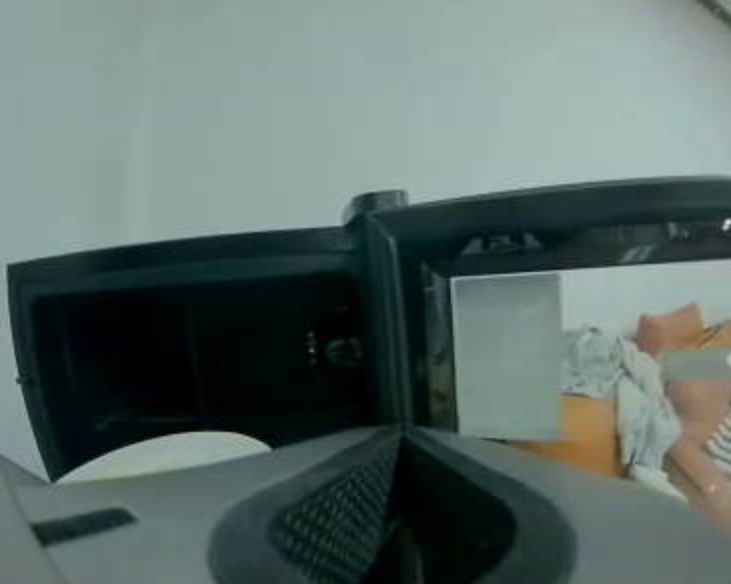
* **depth separation the point at (205,285) to the point at (273,199):** 17 inches
* **dist the point at (577,247) to the point at (493,41):** 37 inches
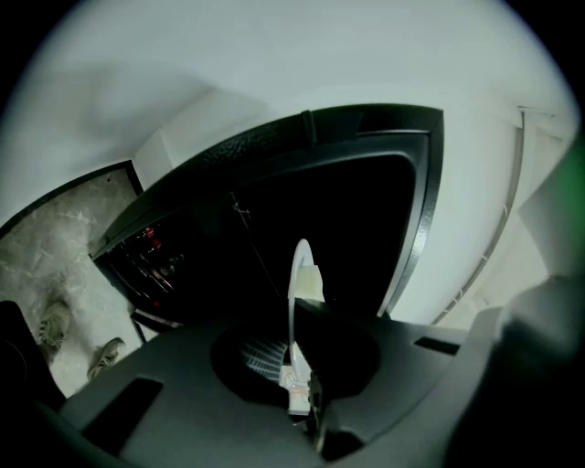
* **dist the point at (179,209) to the point at (339,137):** 6 inches
